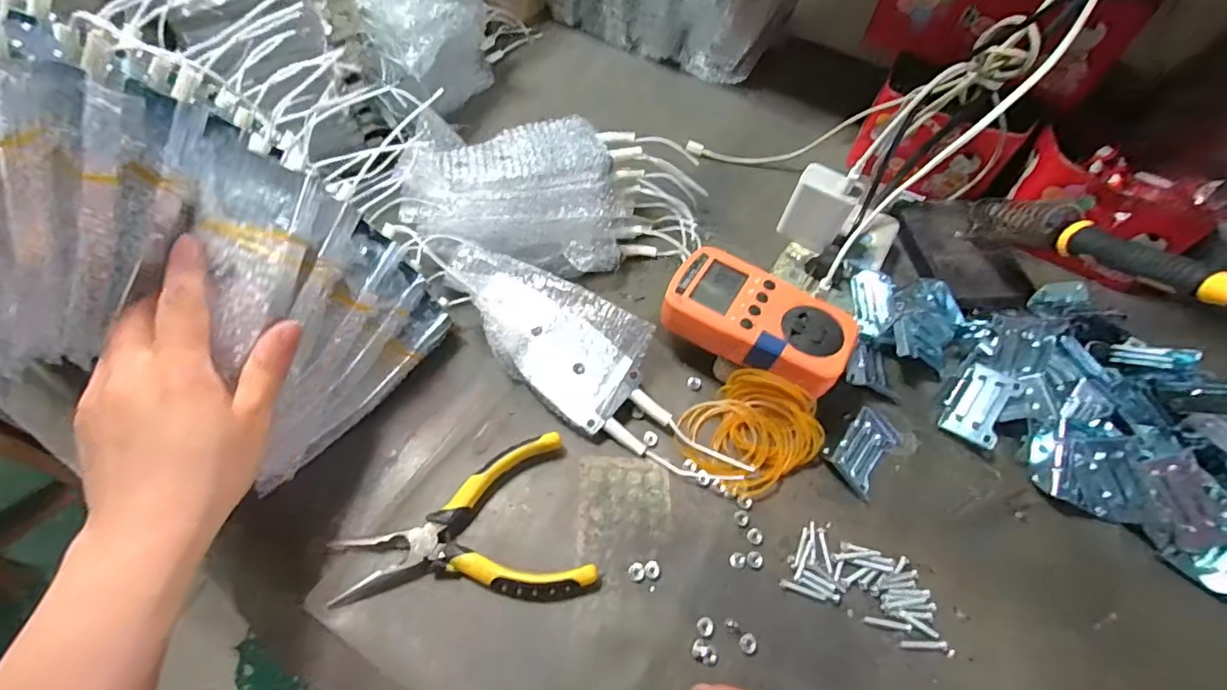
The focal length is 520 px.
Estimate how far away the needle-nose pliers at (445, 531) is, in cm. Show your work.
Edge pixels: (328, 607), (560, 436)
Physical size across the line of sight ≈ 17.6 cm
Size in pixels = sqrt((560 - 328)^2 + (607 - 436)^2) = 288 px
Distance = focal length * physical size / size in pixels = 520 * 17.6 / 288 = 31.8 cm
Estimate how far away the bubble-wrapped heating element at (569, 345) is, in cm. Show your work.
Edge pixels: (424, 240), (753, 472)
Physical size across the line of sight ≈ 28.9 cm
Size in pixels = sqrt((753 - 424)^2 + (472 - 240)^2) = 403 px
Distance = focal length * physical size / size in pixels = 520 * 28.9 / 403 = 37.3 cm
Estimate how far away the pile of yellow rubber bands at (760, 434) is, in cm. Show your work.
Edge pixels: (704, 471), (803, 390)
Physical size across the line of sight ≈ 8.9 cm
Size in pixels = sqrt((803 - 704)^2 + (471 - 390)^2) = 128 px
Distance = focal length * physical size / size in pixels = 520 * 8.9 / 128 = 36.2 cm
